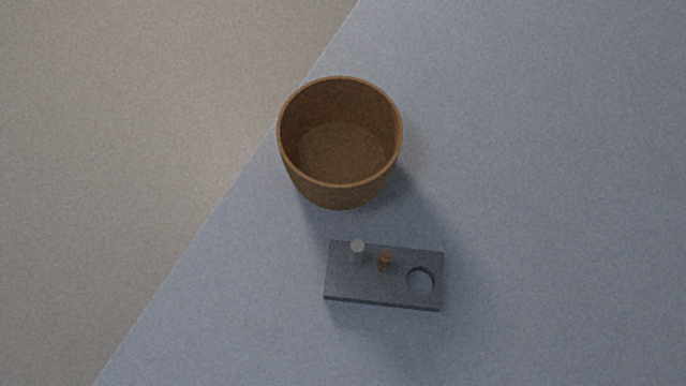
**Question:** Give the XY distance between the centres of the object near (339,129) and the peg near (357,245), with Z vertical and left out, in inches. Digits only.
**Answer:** 5

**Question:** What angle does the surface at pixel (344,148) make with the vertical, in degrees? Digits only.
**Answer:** 90

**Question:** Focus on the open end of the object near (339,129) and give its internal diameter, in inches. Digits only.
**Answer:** 5

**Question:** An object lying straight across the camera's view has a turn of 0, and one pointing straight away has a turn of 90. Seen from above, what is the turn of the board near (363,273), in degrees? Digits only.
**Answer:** 6

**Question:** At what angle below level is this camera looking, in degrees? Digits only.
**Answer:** 67

